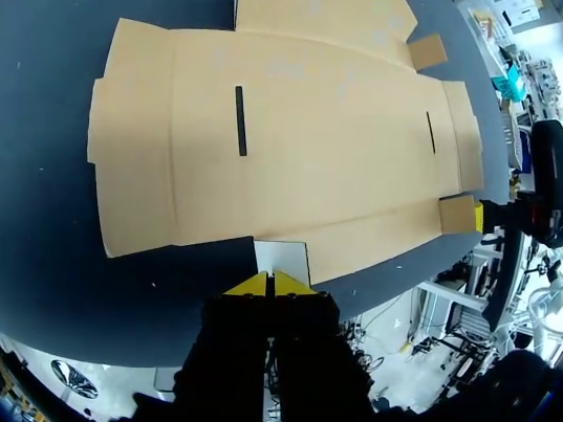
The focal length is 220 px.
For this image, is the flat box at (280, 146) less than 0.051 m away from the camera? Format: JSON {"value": false}
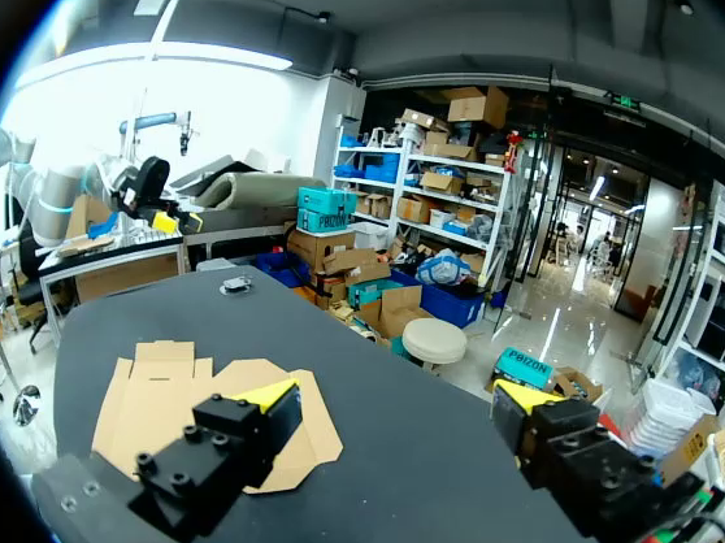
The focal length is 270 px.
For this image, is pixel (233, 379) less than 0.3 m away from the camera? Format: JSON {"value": false}
